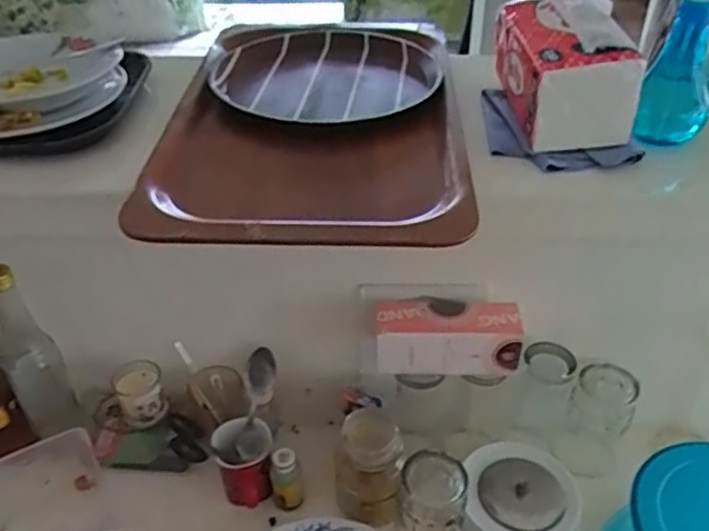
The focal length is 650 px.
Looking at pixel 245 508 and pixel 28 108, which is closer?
pixel 28 108

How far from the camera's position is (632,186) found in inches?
24.80

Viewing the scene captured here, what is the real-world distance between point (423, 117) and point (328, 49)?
0.23 meters

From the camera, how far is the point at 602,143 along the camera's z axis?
2.135 ft

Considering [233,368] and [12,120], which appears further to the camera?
[233,368]

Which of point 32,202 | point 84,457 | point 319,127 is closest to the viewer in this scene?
point 32,202

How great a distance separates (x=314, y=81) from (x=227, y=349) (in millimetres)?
348

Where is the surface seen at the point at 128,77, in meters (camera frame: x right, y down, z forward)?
(-0.268, -0.224, 0.773)

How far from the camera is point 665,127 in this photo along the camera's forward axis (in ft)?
2.13

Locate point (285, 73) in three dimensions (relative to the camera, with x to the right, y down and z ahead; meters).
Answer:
(-0.088, -0.245, 0.833)

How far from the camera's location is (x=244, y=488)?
72.5cm

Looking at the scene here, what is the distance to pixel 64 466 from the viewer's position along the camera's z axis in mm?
773

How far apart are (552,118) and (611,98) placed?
0.187 ft

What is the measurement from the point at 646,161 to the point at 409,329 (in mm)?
295

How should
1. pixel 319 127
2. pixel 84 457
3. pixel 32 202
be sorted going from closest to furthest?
pixel 32 202, pixel 319 127, pixel 84 457

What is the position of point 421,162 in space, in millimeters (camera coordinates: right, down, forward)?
(67, -103, 655)

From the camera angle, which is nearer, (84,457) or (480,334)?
(480,334)

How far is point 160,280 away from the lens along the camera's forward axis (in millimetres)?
733

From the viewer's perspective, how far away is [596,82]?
2.008 ft

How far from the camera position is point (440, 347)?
26.89 inches

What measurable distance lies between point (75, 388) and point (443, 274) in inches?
18.53

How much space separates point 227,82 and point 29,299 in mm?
337

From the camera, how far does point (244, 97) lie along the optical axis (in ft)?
2.49
